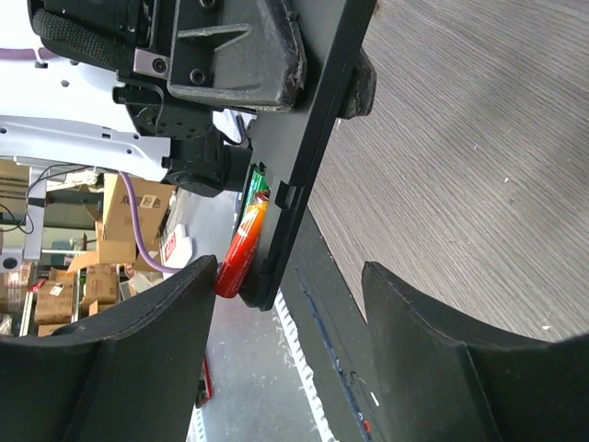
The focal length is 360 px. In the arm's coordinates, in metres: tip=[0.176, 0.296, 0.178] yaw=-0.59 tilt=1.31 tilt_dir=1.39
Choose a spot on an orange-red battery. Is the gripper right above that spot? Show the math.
Orange-red battery: pixel (236, 264)
Where the gripper would land: (289, 264)
Gap right in the image: about 0.005 m (as if seen from straight overhead; perspective puts the point's pixel left of the landing spot)
Gap up in the image: about -0.002 m
Image right, in the arm's axes = (cos(yaw), sin(yaw)) = (cos(-0.59), sin(-0.59)) = (0.831, -0.556)
Image up, in the arm's axes = (-sin(yaw), cos(yaw)) = (0.556, 0.831)
Move = gap right * image right + gap up * image up = 0.005 * (0.831, -0.556) + (-0.002) * (0.556, 0.831) = (0.003, -0.004) m
New position = tip + move = (0.176, 0.296) + (0.003, -0.004) = (0.179, 0.292) m
Length of the move = sqrt(0.003^2 + (-0.004)^2) = 0.005 m
Lined up (within 0.02 m)? 0.005 < 0.02, so yes
